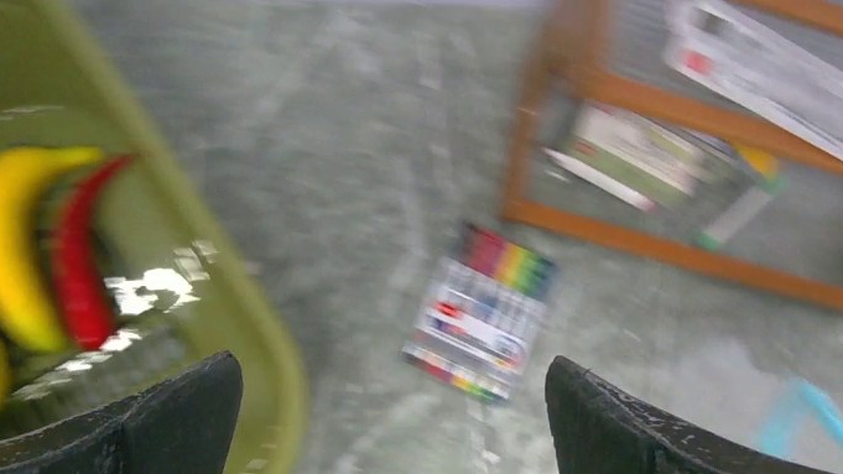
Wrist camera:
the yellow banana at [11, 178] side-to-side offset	28.6 cm left.
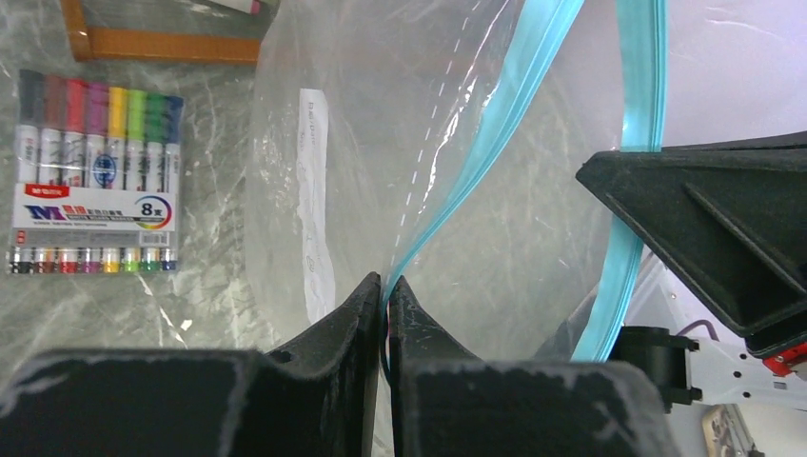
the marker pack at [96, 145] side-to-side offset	21.6 cm left.
